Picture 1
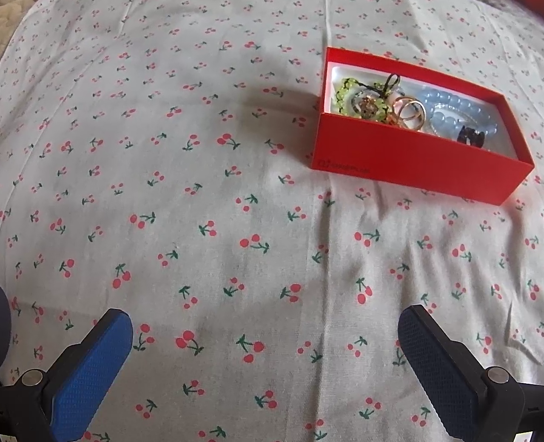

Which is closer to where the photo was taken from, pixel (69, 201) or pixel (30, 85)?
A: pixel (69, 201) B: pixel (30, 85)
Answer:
A
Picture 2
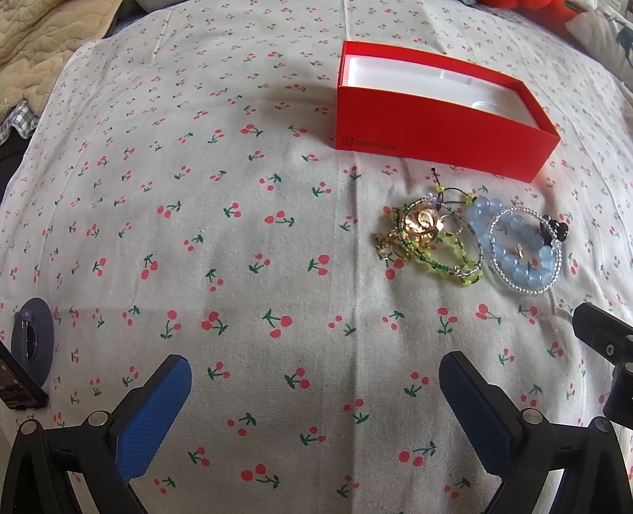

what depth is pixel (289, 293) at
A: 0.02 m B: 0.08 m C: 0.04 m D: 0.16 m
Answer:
D
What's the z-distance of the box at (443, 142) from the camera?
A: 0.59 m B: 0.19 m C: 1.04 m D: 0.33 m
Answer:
B
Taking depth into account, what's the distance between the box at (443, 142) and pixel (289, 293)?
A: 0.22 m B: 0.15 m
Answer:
B
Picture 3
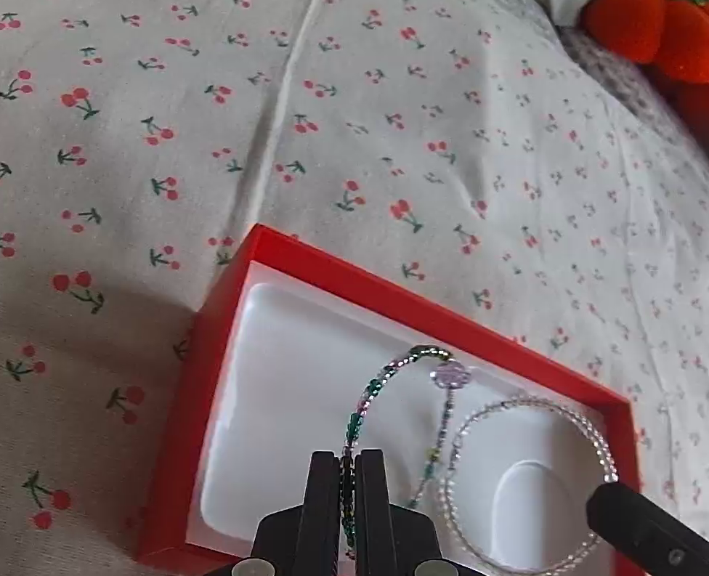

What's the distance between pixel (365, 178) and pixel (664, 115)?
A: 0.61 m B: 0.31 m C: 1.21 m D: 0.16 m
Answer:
A
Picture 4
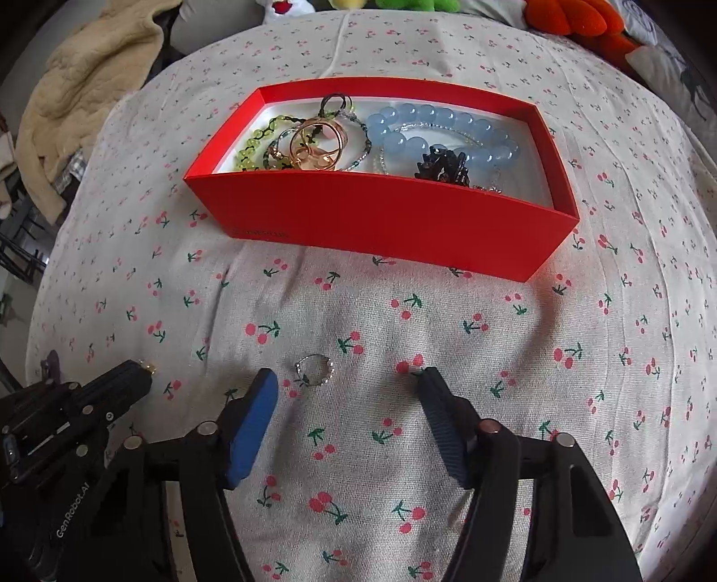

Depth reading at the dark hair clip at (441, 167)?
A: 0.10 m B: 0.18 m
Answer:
A
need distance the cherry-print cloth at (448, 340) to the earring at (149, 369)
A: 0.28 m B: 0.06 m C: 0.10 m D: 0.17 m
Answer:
D
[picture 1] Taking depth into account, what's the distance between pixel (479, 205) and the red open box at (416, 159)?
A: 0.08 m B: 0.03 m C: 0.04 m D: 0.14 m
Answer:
A
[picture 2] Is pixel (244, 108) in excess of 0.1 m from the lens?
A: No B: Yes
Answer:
B
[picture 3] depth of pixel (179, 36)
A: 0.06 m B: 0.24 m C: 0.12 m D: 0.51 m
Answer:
B
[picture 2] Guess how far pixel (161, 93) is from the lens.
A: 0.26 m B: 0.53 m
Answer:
A
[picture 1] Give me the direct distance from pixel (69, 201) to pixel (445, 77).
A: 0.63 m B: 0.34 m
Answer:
B
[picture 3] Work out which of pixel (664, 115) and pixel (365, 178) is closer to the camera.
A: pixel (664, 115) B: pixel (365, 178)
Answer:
B
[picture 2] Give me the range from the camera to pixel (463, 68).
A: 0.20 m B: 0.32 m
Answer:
A
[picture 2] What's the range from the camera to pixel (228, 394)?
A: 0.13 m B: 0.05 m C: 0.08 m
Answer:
A
